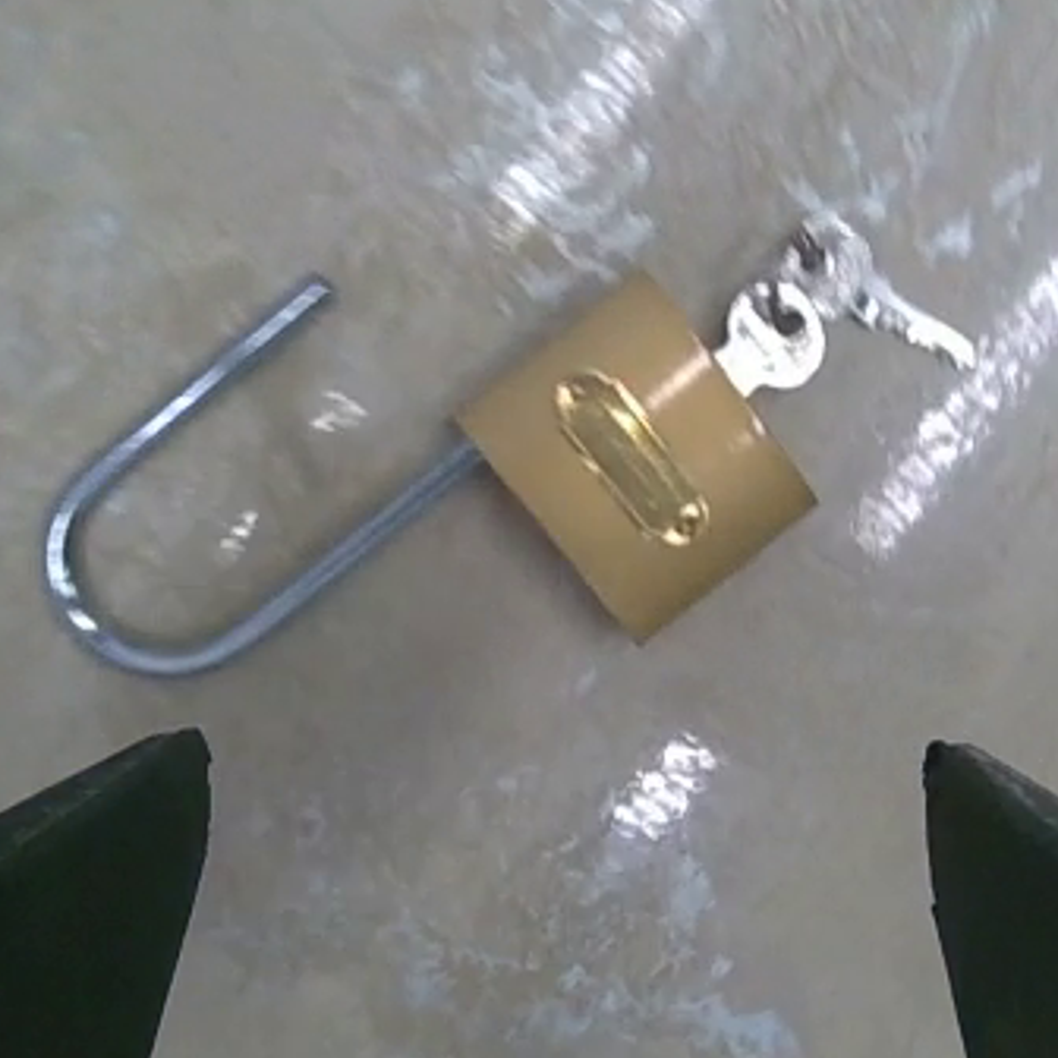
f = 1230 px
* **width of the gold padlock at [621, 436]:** 4.3 cm
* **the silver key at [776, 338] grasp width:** 2.0 cm
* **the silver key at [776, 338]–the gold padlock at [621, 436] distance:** 3.9 cm
